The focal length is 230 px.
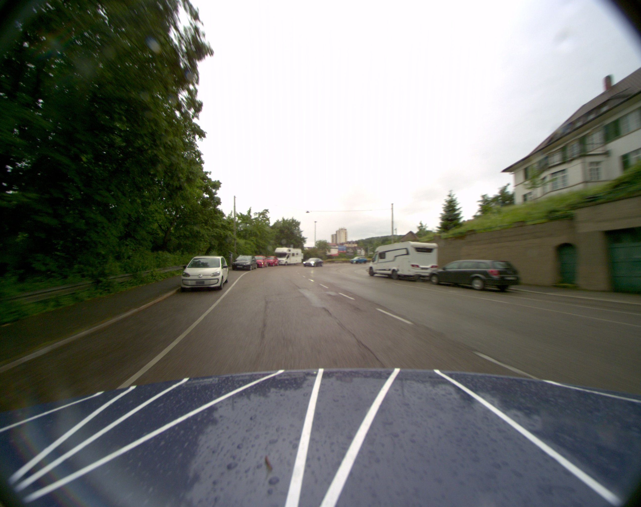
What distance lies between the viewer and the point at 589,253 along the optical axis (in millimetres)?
10485

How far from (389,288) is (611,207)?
1008 centimetres

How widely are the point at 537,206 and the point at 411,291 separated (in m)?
14.9

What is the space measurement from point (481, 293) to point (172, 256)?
18.5 m

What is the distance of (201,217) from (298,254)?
72.9ft

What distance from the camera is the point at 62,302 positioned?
20.8ft

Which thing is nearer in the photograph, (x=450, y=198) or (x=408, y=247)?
(x=408, y=247)

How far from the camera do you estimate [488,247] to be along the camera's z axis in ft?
50.2

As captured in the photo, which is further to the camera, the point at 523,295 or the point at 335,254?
the point at 335,254

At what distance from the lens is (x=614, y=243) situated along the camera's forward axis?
10589mm

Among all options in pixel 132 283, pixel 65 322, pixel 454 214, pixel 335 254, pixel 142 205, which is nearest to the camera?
pixel 65 322

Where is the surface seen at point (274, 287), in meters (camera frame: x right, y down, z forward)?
(-2.38, 1.60, 11.36)

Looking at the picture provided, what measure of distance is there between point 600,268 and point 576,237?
5.98 ft

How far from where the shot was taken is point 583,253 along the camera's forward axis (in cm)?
1069

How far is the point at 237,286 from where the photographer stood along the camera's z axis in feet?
38.4

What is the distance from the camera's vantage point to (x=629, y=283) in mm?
9475

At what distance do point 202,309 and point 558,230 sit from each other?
56.5ft

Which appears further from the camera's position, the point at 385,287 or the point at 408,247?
the point at 408,247

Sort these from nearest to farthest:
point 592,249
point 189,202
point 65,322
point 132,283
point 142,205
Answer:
point 65,322 → point 132,283 → point 592,249 → point 142,205 → point 189,202

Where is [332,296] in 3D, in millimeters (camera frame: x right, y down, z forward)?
(458, 1630, 9145)

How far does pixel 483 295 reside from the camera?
9623mm

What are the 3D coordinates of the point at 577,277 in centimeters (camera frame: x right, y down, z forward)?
(1285, 106, 1133)

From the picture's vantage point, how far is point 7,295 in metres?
5.29
